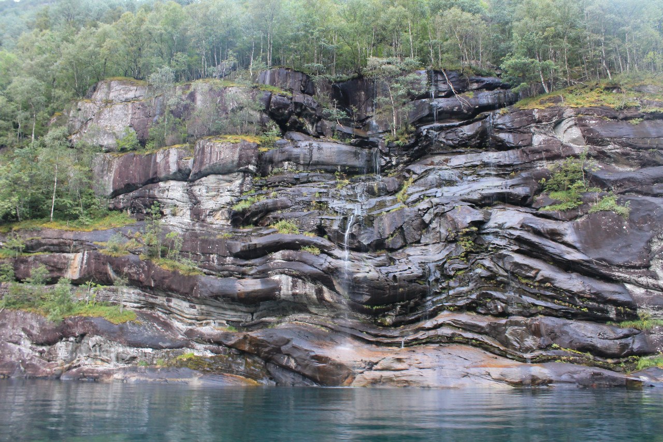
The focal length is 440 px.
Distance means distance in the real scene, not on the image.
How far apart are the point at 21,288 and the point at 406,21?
1494 inches

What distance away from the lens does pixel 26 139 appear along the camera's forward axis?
41.0 meters

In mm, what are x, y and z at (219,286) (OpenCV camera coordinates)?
(-6539, 3836, 25453)

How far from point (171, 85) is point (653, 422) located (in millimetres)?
39011

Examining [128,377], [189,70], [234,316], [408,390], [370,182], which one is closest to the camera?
[408,390]

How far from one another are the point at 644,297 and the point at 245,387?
2057cm

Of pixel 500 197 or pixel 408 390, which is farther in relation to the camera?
pixel 500 197

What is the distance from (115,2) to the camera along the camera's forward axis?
62062 mm

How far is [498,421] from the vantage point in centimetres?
1011

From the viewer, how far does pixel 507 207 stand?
89.8ft

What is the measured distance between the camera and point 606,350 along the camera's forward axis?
69.4 feet

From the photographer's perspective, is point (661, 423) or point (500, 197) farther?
point (500, 197)

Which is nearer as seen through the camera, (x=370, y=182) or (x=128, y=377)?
(x=128, y=377)

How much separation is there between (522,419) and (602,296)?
15324mm

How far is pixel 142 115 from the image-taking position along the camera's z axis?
37625 mm

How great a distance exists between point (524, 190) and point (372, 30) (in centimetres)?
2388

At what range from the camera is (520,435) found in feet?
28.1

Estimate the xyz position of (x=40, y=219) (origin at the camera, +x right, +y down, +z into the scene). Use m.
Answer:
(-20.85, -0.07, 31.23)

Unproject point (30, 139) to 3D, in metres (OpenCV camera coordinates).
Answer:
(-28.35, -7.70, 41.09)

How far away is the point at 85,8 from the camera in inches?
2224

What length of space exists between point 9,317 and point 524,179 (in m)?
32.3

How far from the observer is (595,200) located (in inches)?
1006

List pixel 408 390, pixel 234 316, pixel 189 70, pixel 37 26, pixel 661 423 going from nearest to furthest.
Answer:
pixel 661 423, pixel 408 390, pixel 234 316, pixel 189 70, pixel 37 26
